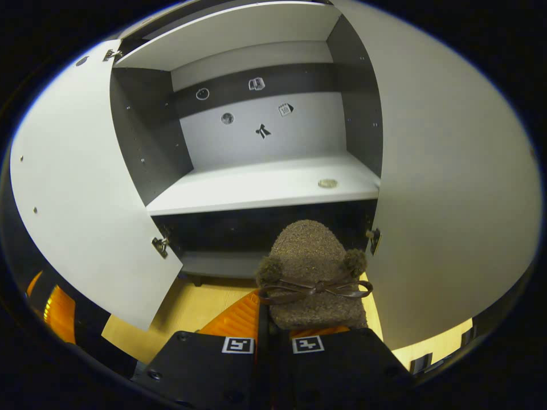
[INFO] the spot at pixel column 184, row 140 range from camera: 51.5 centimeters
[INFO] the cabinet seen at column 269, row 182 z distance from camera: 35.1 centimeters
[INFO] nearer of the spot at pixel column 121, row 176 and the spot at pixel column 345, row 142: The spot at pixel column 121, row 176
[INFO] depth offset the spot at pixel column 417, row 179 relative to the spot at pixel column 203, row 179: -28.9 centimeters
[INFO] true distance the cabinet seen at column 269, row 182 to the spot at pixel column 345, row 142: 30.2 centimeters
